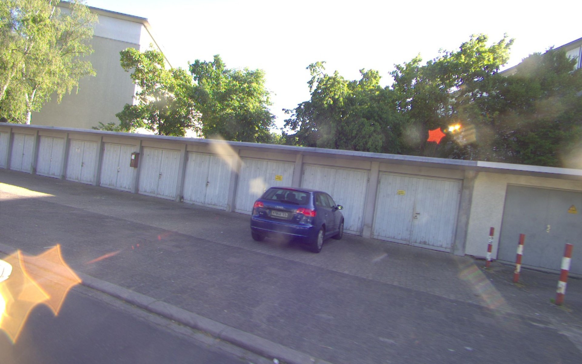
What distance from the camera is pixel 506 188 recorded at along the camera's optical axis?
8.84m

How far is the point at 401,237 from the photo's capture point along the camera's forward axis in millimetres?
10015

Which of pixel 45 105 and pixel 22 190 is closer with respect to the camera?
pixel 22 190

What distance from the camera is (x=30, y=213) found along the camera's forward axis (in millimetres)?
7351

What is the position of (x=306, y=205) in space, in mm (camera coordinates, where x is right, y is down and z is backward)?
(325, 325, -6661)

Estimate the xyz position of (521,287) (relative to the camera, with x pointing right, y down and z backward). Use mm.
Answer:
(4847, 1977, -6328)

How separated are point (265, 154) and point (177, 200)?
475 cm

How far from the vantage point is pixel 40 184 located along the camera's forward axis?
14091mm

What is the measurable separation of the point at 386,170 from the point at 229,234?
222 inches

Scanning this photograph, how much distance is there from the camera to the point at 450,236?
9.46m

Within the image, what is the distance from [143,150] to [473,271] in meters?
14.4

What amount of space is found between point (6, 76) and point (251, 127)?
18081mm

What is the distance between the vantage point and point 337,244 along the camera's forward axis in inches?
342

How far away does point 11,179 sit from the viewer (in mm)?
14966

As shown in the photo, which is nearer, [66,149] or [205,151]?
[205,151]

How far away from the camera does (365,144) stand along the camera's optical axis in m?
19.3

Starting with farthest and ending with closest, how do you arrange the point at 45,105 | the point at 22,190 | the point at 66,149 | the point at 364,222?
the point at 45,105 → the point at 66,149 → the point at 22,190 → the point at 364,222

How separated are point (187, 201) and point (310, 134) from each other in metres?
11.2

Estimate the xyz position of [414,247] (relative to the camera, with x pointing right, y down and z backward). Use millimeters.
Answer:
(3982, 1803, -9721)

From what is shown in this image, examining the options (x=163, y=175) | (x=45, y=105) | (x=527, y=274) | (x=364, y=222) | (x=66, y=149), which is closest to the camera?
(x=527, y=274)

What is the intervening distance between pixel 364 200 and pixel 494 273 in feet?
14.1

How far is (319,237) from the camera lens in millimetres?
6856
